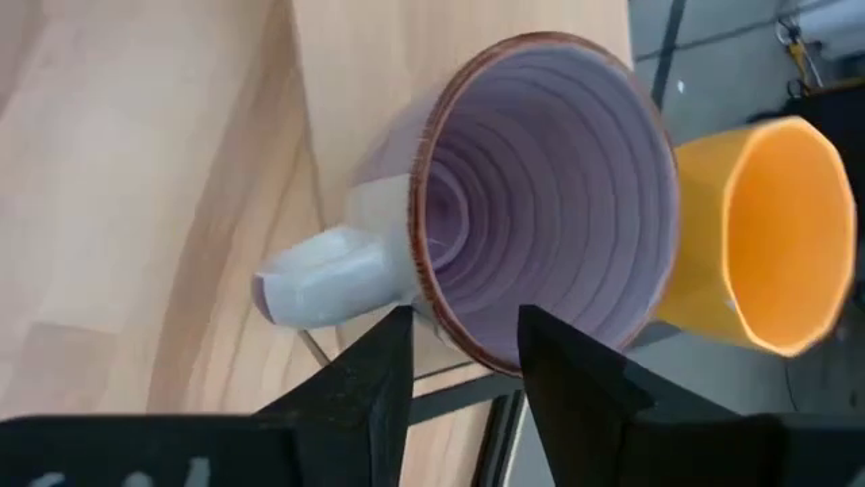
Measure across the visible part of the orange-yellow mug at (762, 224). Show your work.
True size ≈ 8.5 cm
Edge pixels: (748, 345), (775, 121)
Size in pixels = √((775 - 748)² + (345 - 121)²) = 226 px
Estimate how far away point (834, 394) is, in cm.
209.0
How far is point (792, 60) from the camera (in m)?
2.05
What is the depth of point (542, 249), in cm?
15.3
